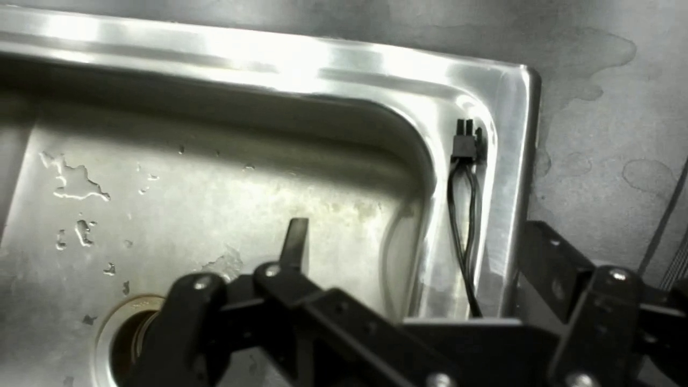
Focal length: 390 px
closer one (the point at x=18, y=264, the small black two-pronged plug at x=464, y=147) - The small black two-pronged plug at x=464, y=147
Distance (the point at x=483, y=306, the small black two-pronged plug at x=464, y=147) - 8.2 cm
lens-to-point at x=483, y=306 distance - 19.8 cm
